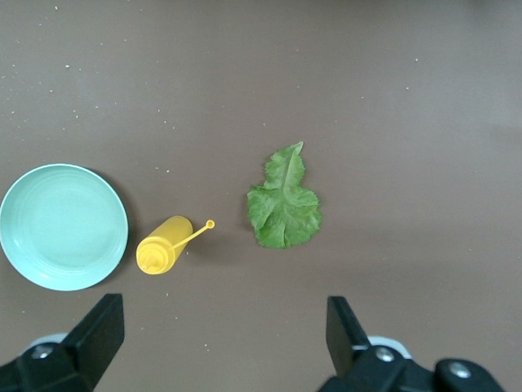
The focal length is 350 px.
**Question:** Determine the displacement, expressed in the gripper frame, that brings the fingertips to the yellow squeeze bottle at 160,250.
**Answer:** left: 9.3 cm, then down: 5.1 cm, then forward: 23.5 cm

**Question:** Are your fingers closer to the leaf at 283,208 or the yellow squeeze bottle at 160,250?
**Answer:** yellow squeeze bottle

